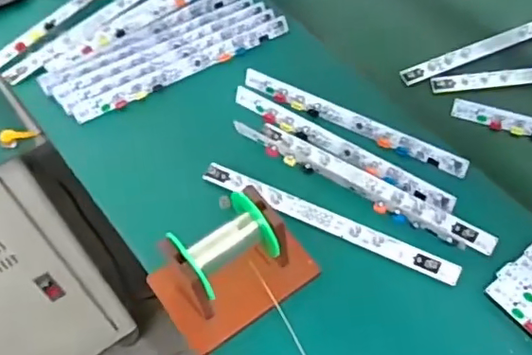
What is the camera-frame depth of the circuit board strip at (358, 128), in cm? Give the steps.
Edge pixels: (244, 78), (466, 172)
Real span parallel to the image plane: about 28.3 cm
Span in pixels = sqrt((466 - 244)^2 + (172 - 78)^2) = 241 px
Focal length: about 550 px
Distance = focal length * real span / span in pixels = 550 * 28.3 / 241 = 64.6 cm
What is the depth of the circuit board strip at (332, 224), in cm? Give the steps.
Edge pixels: (207, 169), (459, 278)
Real span parallel to the image plane: about 28.5 cm
Span in pixels = sqrt((459 - 207)^2 + (278 - 169)^2) = 275 px
Distance = focal length * real span / span in pixels = 550 * 28.5 / 275 = 57.0 cm
